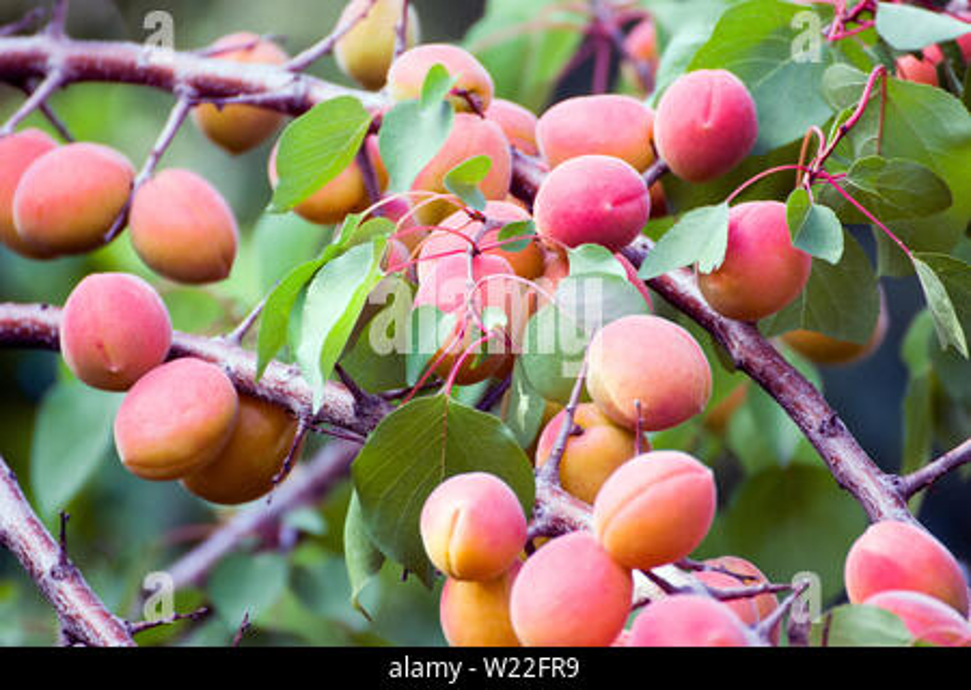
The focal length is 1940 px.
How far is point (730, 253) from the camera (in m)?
0.739
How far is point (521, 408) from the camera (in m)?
0.758
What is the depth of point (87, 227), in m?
0.930
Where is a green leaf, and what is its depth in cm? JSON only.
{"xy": [426, 466], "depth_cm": 72.3}
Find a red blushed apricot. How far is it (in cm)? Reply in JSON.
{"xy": [570, 596], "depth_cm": 61.1}
